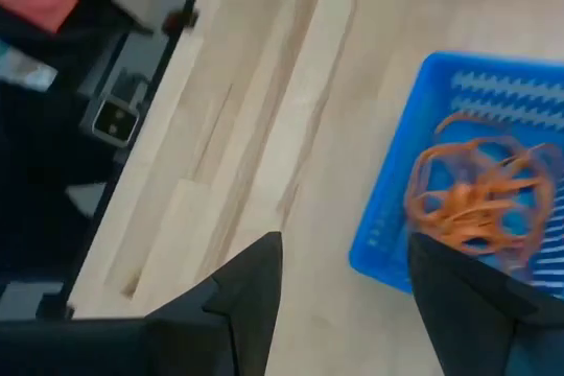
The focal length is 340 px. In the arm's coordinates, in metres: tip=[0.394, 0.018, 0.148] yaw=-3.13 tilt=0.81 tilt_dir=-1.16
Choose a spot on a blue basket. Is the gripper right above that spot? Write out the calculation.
Blue basket: at (563, 103)
Going straight down, the gripper lands at: (394, 280)
Offset right in the picture ≈ 0.109 m
Offset up in the picture ≈ 0.103 m
Picture right, in the arm's axes = (cos(yaw), sin(yaw)) = (cos(-3.13), sin(-3.13)) = (-1.000, -0.012)
Picture up, in the arm's axes = (-sin(yaw), cos(yaw)) = (0.012, -1.000)
Move = offset right * picture right + offset up * picture up = 0.109 * (-1.000, -0.012) + 0.103 * (0.012, -1.000) = (-0.108, -0.104) m
New position = tip + move = (0.394, 0.018) + (-0.108, -0.104) = (0.286, -0.086) m
Length of the move = sqrt((-0.108)^2 + (-0.104)^2) = 0.150 m
Lined up (within 0.02 m)? 0.150 >= 0.02, so no
